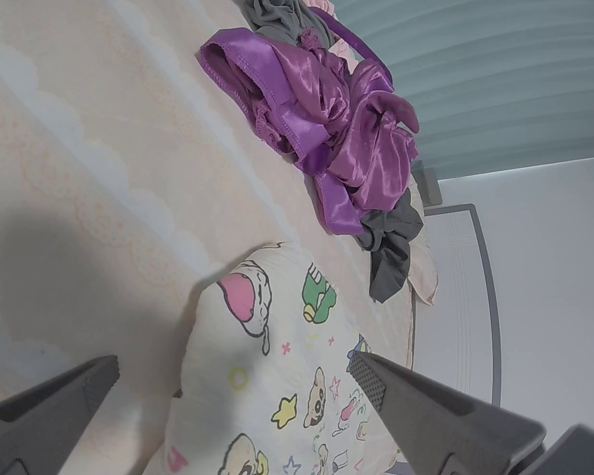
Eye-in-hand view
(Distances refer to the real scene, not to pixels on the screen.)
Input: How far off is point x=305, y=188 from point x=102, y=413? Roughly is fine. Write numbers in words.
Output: Twenty-three centimetres.
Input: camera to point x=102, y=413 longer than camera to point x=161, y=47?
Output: No.
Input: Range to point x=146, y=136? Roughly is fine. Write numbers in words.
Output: Ten centimetres.
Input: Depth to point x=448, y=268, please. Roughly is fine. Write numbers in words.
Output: One hundred thirty-three centimetres.
